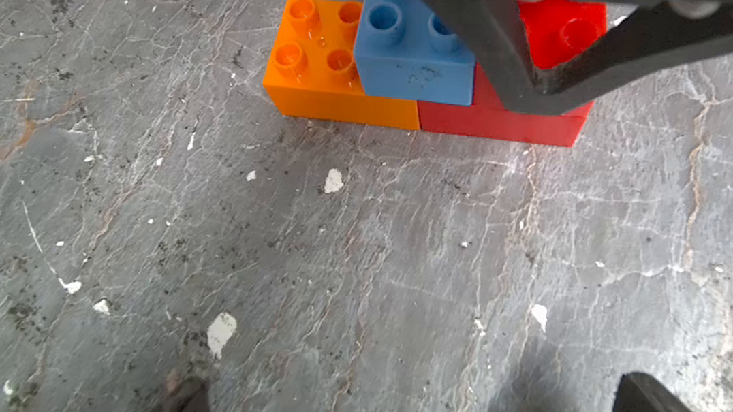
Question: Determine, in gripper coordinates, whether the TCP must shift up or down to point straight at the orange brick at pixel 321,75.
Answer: up

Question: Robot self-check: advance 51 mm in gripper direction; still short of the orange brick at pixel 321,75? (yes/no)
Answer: Yes

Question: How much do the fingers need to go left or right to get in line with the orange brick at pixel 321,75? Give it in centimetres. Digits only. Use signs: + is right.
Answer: -2.9

